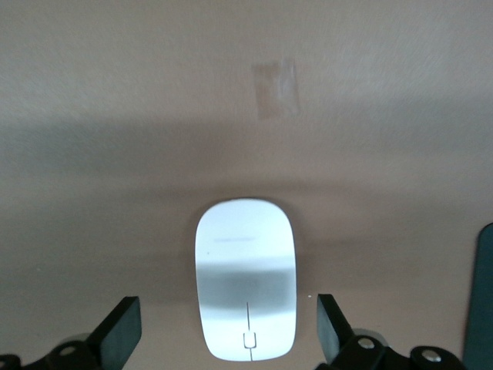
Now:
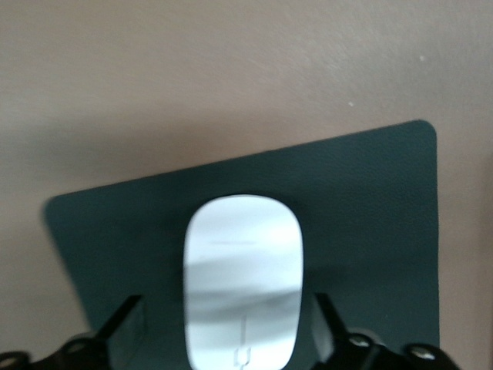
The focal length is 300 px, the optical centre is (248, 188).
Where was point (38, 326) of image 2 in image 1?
[426, 323]
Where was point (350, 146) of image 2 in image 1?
out of view
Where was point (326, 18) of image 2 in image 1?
out of view
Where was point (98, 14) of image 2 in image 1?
out of view
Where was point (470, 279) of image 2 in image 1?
out of view
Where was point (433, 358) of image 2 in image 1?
on the gripper
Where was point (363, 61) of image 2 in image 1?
out of view
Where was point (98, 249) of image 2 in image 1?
out of view
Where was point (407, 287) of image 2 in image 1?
out of view
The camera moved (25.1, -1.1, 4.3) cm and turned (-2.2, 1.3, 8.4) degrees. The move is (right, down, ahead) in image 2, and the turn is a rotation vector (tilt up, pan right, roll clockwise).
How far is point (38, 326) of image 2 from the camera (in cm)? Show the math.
Match in image 1: (426, 323)
Lens distortion: small
Without the rotation = (426, 323) rotated by (2.2, -1.3, -8.4) degrees = (431, 282)
Parallax in x = 431 - 38 = 393 px
Pixels from centre = 431 - 248 = 183 px
Depth = (focal length * move right - pixels from centre * move ahead) / parallax = (300 * 25.1 - 183 * 4.3) / 393 = (7530 - 786.9) / 393 = 6743.1 / 393 = 17.2 cm
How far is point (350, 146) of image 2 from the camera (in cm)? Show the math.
Match in image 1: out of view, so can't triangulate
Depth by eye ~ 15.4 cm
